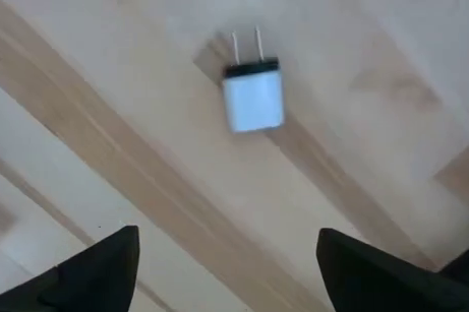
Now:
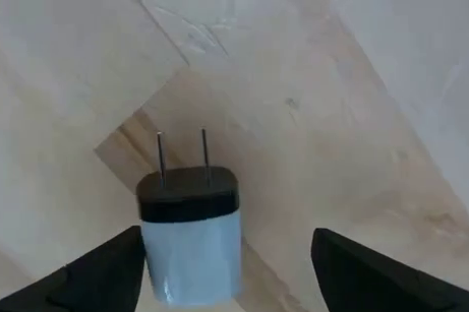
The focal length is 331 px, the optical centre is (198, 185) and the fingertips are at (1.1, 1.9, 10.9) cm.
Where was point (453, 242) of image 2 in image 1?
[413, 97]
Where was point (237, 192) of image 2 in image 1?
[279, 64]
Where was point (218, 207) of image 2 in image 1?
[268, 67]
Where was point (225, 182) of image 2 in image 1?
[272, 57]
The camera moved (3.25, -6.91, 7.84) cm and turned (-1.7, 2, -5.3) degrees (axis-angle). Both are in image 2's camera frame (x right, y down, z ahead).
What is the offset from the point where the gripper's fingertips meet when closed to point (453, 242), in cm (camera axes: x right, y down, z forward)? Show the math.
Match in image 1: (413, 97)
Lens distortion: small
Without the rotation = (413, 97) rotated by (1.7, -2, 5.3) degrees = (406, 108)
Disparity in y = 108 - 242 = -134 px
Pixels from centre = 108 - 185 = -77 px
Depth = (focal length * move down - pixels from centre * move ahead) / disparity = (331 * (-6.91) - (-77) * 7.84) / (-134) = (-2287.21 - (-603.68)) / (-134) = -1683.53 / (-134) = 12.6 cm
Right of the camera = (x - centre x) * depth / focal length = (453 - 198) * 12.6 / 331 = 9.7 cm
Down from the camera = (y - centre y) * depth / focal length = (242 - 185) * 12.6 / 331 = 2.2 cm
Offset = (right, down, depth) - fingertips = (9.7, 2.2, 12.6) - (1.1, 1.9, 10.9) = (8.6, 0.3, 1.7) cm
If I closed now, would that point be between the fingertips? no
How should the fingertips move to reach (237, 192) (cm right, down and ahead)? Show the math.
Match in image 1: (279, 64)
Lens distortion: small
Without the rotation = (279, 64) rotated by (1.7, -2, 5.3) degrees = (279, 61)
Disparity in y = 61 - 192 = -131 px
Pixels from centre = 61 - 185 = -124 px
Depth = (focal length * move down - pixels from centre * move ahead) / disparity = (331 * (-6.91) - (-124) * 7.84) / (-131) = (-2287.21 - (-972.16)) / (-131) = -1315.05 / (-131) = 10.0 cm
Right of the camera = (x - centre x) * depth / focal length = (237 - 198) * 10.0 / 331 = 1.2 cm
Down from the camera = (y - centre y) * depth / focal length = (192 - 185) * 10.0 / 331 = 0.2 cm
Offset = (right, down, depth) - fingertips = (1.2, 0.2, 10.0) - (1.1, 1.9, 10.9) = (0.1, -1.7, -0.9) cm
If I closed now, would that point be between the fingertips? no
